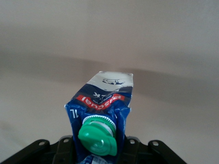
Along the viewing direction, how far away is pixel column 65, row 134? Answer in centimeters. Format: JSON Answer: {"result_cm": 58.0}
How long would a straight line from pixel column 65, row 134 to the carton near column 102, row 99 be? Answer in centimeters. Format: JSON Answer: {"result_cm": 51.4}
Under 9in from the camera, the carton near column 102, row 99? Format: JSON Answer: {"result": true}
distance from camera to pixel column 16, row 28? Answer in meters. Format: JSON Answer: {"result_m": 0.402}
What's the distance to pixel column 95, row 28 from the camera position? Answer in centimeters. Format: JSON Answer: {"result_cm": 37.7}
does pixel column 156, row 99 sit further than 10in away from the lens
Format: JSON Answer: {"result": true}
